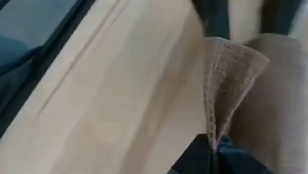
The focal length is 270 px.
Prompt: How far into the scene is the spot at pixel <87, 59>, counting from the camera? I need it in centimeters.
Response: 22.5 cm

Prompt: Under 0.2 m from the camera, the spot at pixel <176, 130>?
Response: Yep

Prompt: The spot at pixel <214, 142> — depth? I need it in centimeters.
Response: 9.2 cm

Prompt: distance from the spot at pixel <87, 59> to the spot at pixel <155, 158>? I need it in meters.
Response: 0.105 m

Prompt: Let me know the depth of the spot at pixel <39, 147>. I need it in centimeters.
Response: 18.9 cm

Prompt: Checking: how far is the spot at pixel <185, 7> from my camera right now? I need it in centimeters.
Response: 23.1 cm

